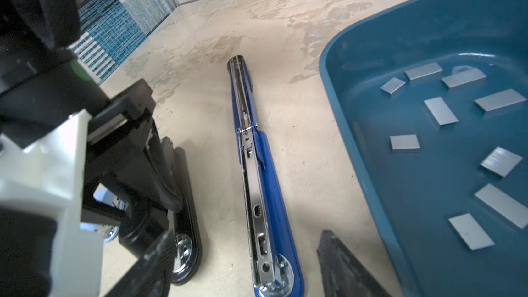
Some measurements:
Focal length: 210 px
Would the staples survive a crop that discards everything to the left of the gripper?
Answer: yes
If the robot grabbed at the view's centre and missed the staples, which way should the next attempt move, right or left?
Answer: right
